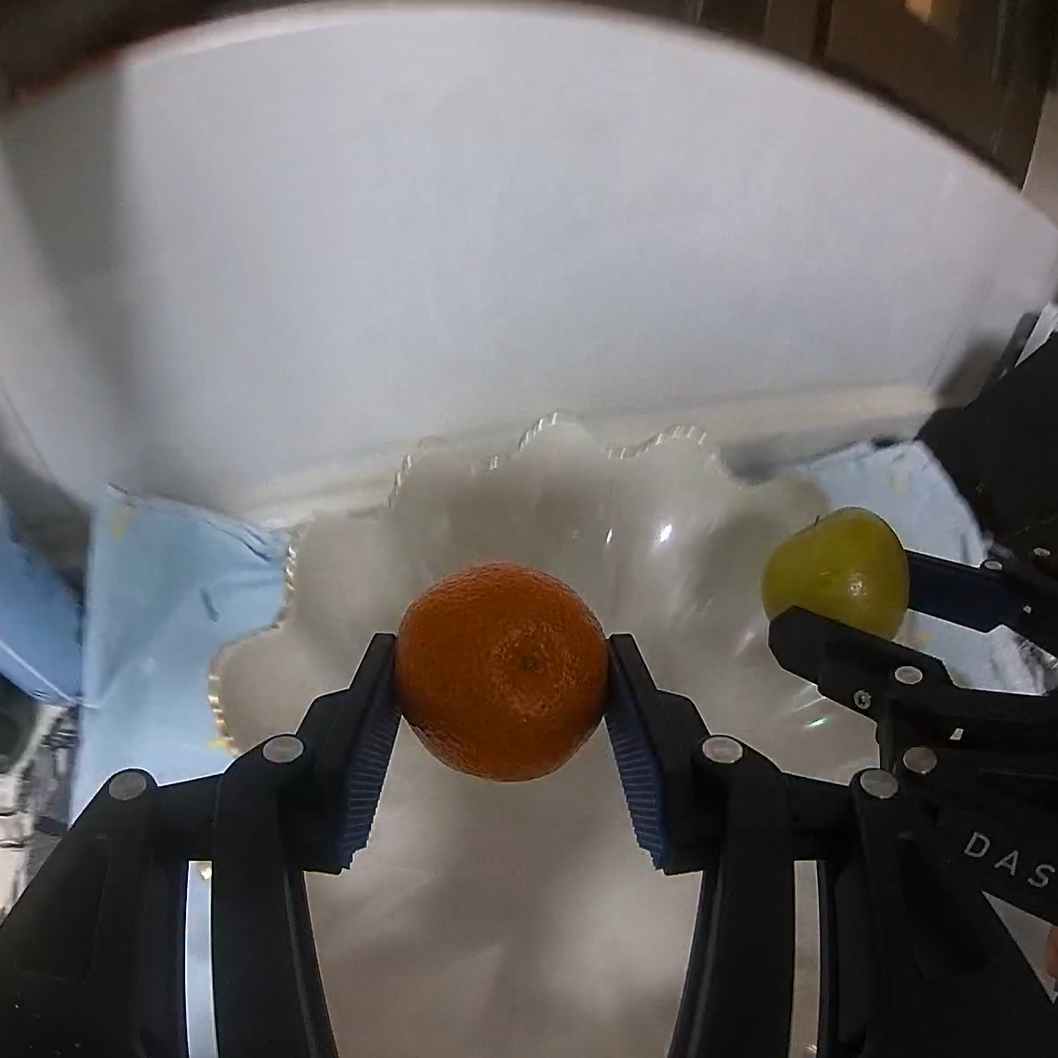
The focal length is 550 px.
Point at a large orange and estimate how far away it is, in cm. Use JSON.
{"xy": [500, 651], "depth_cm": 9.7}
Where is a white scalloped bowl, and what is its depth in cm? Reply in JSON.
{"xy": [500, 920], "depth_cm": 15.7}
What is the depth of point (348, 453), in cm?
24.1
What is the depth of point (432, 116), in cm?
14.3
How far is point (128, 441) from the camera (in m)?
0.194
